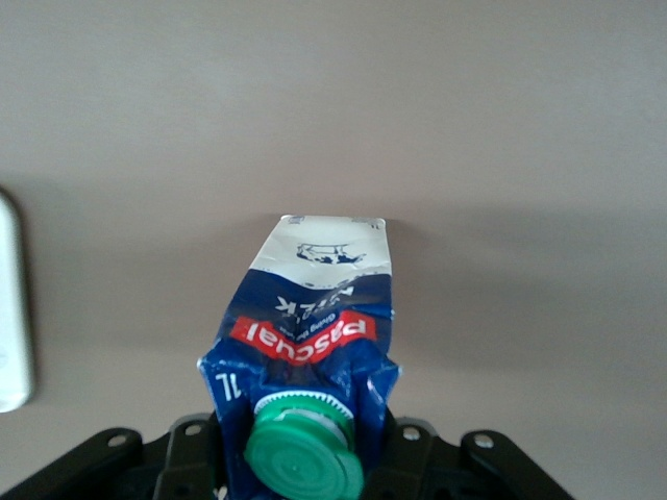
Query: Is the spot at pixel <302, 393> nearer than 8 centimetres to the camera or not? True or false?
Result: False.
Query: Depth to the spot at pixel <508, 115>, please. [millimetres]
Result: 298 millimetres.
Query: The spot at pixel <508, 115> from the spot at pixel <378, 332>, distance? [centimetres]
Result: 24 centimetres.
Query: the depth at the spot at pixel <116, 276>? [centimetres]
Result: 35 centimetres.
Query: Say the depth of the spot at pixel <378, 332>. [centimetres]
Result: 13 centimetres.
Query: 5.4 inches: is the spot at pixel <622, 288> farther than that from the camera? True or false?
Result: True.
